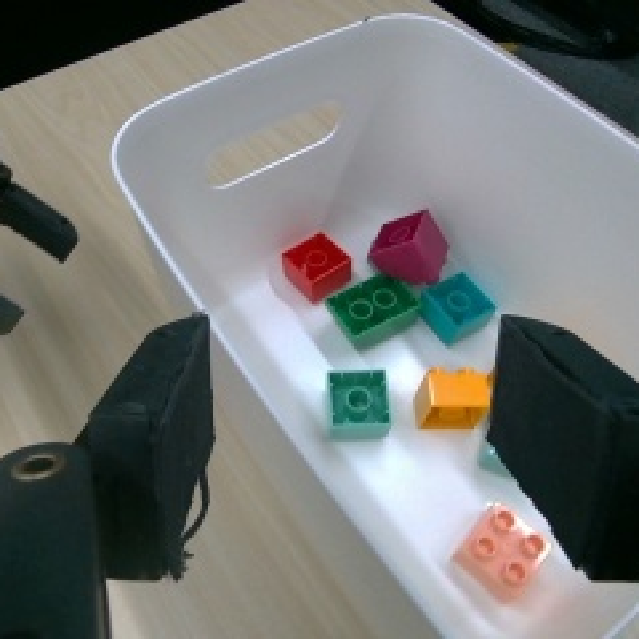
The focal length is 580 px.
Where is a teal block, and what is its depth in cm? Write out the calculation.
Location: (360, 398)
Opposite edges: (359, 371), (359, 437)
Apparent size = 437 - 371 = 66 px
Physical size ≈ 3.5 cm
Depth = focal length × physical size / apparent size = 580 × 3.5 / 66 = 30.8 cm
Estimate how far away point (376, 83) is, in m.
0.305
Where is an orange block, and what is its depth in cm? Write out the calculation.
Location: (501, 552)
Opposite edges: (480, 580), (525, 524)
Apparent size = √((525 - 480)² + (580 - 524)²) = 72 px
Physical size ≈ 3.4 cm
Depth = focal length × physical size / apparent size = 580 × 3.4 / 72 = 27.4 cm
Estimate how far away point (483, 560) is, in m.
0.265
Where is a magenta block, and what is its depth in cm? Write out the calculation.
Location: (411, 246)
Opposite edges: (378, 233), (446, 256)
Apparent size = √((446 - 378)² + (256 - 233)²) = 72 px
Physical size ≈ 4.3 cm
Depth = focal length × physical size / apparent size = 580 × 4.3 / 72 = 34.6 cm
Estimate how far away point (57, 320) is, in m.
0.361
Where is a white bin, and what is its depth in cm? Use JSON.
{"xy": [603, 246], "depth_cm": 26.7}
